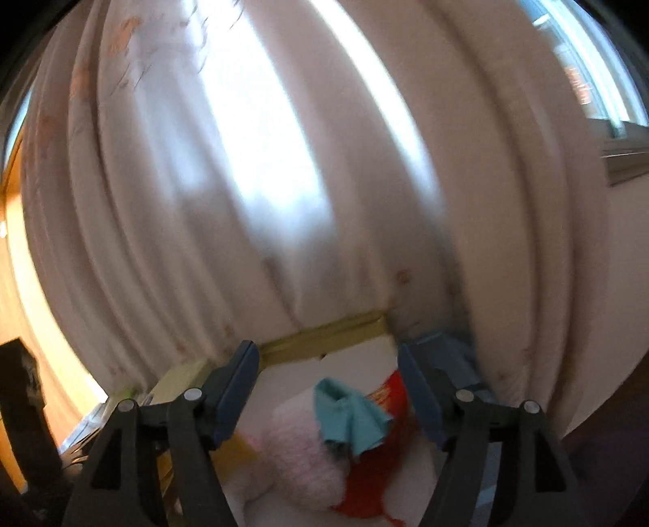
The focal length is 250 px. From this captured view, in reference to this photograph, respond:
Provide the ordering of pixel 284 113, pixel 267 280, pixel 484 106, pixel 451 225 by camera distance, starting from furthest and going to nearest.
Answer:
pixel 267 280 > pixel 284 113 > pixel 451 225 > pixel 484 106

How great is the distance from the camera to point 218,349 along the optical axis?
1.048ft

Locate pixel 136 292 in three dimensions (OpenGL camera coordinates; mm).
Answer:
(-286, -19, -292)

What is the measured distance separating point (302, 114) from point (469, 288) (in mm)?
217

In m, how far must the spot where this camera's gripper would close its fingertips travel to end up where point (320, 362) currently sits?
0.183

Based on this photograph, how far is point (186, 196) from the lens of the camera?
238 mm

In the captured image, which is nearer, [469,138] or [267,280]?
[469,138]

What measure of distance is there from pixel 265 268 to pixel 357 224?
0.112 meters

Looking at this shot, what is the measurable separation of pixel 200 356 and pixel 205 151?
28.6 centimetres

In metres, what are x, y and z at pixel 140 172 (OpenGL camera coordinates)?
(-0.241, 0.137, -0.231)

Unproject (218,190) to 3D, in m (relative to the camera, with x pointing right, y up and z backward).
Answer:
(-0.118, 0.096, -0.239)

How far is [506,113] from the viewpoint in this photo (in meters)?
0.090

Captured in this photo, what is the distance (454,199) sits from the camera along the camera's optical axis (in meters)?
0.141

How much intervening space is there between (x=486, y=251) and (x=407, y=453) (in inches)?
5.71

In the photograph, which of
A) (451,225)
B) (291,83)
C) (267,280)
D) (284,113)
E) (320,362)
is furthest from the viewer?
(320,362)

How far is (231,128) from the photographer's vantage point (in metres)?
0.222

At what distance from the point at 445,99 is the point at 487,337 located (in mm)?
169

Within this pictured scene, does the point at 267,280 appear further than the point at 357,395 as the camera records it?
Yes

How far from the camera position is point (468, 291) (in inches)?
7.01

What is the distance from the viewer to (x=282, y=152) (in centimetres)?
22.7

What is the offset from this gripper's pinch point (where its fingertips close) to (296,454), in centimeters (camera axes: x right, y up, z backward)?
(-1.8, -5.7, 2.0)

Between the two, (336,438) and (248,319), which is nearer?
(336,438)

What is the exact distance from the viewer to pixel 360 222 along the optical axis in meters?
0.239

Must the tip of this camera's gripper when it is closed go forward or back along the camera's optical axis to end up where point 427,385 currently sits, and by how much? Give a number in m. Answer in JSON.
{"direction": "back", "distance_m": 0.051}

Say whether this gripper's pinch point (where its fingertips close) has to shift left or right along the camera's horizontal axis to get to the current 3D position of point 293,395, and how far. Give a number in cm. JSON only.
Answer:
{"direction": "left", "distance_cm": 3.8}

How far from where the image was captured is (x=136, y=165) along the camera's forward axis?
227 mm

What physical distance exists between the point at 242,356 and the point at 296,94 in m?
0.233
